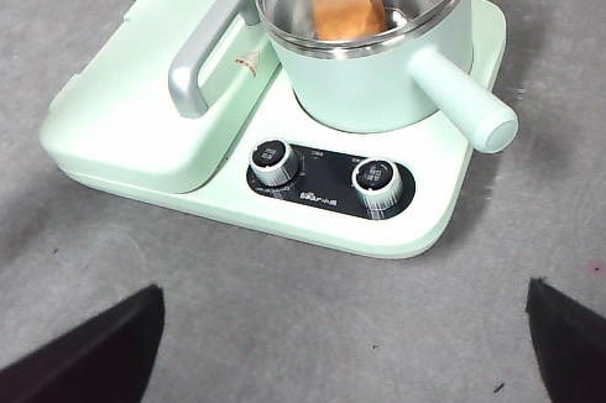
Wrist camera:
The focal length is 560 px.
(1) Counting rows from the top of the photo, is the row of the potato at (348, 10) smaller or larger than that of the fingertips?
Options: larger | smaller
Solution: smaller
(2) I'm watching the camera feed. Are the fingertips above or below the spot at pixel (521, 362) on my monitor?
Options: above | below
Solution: above
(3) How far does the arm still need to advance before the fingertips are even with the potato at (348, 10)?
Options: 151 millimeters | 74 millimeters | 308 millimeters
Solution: 308 millimeters
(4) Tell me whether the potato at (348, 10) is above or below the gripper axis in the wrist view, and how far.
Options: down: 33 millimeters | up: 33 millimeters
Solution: up: 33 millimeters
